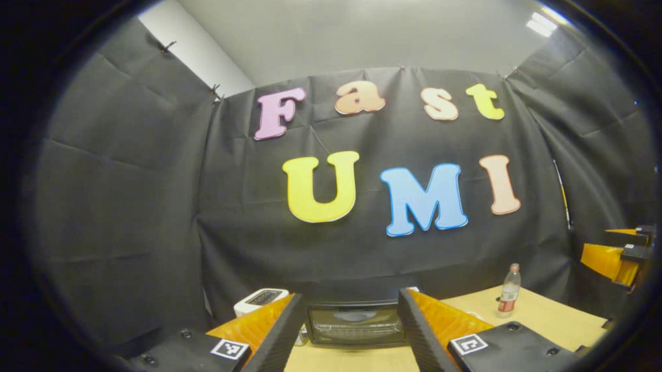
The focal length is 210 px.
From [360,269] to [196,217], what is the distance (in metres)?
0.856

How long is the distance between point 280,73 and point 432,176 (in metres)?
2.466

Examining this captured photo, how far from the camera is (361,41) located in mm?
1801

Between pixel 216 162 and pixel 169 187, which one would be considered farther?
pixel 216 162

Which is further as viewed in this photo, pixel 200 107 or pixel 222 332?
pixel 200 107

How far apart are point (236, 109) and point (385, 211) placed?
1.137 m

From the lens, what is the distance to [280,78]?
241.1cm

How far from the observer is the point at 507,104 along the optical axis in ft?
2.909

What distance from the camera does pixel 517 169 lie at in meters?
0.767

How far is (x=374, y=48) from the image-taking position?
1882mm

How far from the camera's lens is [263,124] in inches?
43.23

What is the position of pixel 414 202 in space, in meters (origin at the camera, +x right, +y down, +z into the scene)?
(0.351, 0.076, 0.836)

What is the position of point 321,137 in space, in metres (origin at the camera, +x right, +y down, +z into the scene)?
(-0.048, -0.270, 1.001)

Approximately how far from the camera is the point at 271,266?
85.3 centimetres

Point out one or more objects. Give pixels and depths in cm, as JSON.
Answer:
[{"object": "white toaster", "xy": [260, 299], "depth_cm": 58.7}, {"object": "electric oven", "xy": [354, 324], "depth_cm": 46.4}]

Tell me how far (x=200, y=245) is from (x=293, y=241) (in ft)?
1.654

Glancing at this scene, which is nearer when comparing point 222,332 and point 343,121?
point 222,332

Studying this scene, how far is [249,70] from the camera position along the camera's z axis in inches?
87.80
